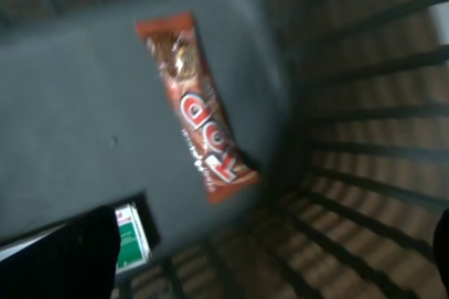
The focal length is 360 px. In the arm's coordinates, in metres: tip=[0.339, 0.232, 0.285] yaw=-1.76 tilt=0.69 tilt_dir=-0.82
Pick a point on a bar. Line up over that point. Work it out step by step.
Bar: pixel (194, 106)
Where the gripper would land: (154, 156)
Gap right in the picture ≈ 0.032 m
Gap up in the picture ≈ 0.047 m
Picture right, in the arm's axes = (cos(yaw), sin(yaw)) = (cos(-1.76), sin(-1.76)) = (-0.188, -0.982)
Picture up, in the arm's axes = (-sin(yaw), cos(yaw)) = (0.982, -0.188)
Move = gap right × picture right + gap up × picture up = 0.032 × (-0.188, -0.982) + 0.047 × (0.982, -0.188) = (0.040, -0.040) m
Goal = tip + move = (0.339, 0.232) + (0.040, -0.040) = (0.379, 0.192) m
Length of the move = √(0.040² + (-0.040)²) = 0.057 m
Already lined up (within 0.02 m)? 0.057 ≥ 0.02, so no
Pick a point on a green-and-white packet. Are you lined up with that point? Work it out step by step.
Green-and-white packet: pixel (128, 232)
Where the gripper would land: (154, 156)
Gap right in the picture ≈ -0.022 m
Gap up in the picture ≈ -0.061 m
Picture right, in the arm's axes = (cos(yaw), sin(yaw)) = (cos(-1.76), sin(-1.76)) = (-0.188, -0.982)
Picture up, in the arm's axes = (-sin(yaw), cos(yaw)) = (0.982, -0.188)
Move = gap right × picture right + gap up × picture up = -0.022 × (-0.188, -0.982) + (-0.061) × (0.982, -0.188) = (-0.056, 0.033) m
Goal = tip + move = (0.339, 0.232) + (-0.056, 0.033) = (0.283, 0.265) m
Length of the move = √((-0.056)² + 0.033²) = 0.065 m
Lined up (within 0.02 m)? 0.065 ≥ 0.02, so no
